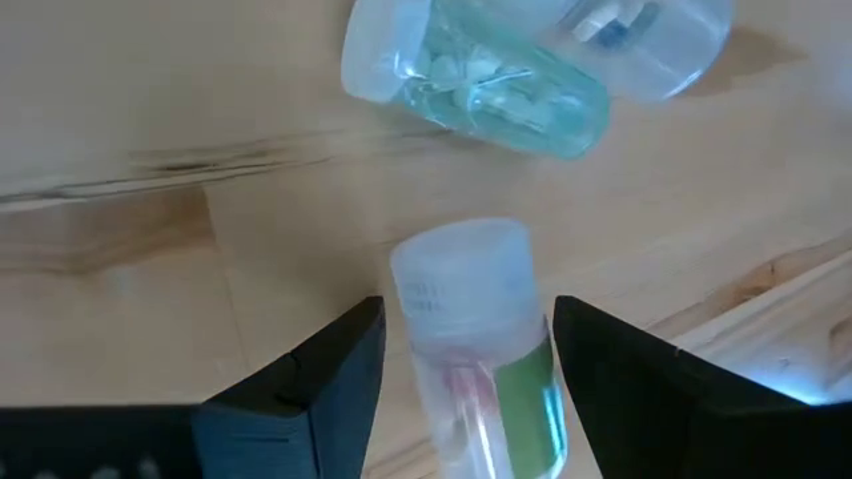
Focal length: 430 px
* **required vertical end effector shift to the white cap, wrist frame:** Up 0.017 m
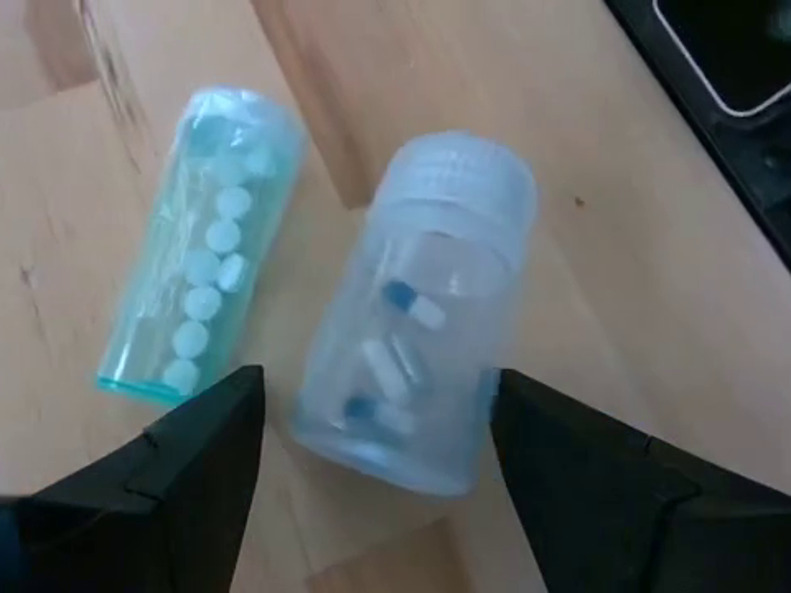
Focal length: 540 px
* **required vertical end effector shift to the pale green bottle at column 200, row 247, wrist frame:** Up 0.028 m
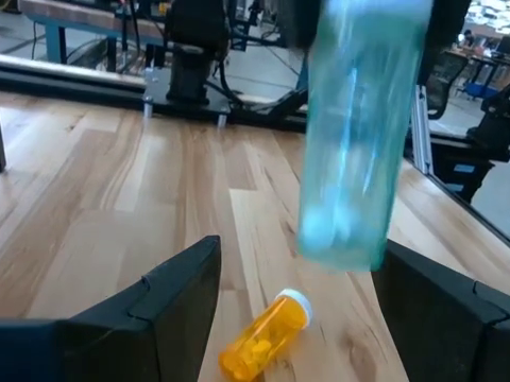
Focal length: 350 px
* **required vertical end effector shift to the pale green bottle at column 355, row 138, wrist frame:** Up 0.040 m
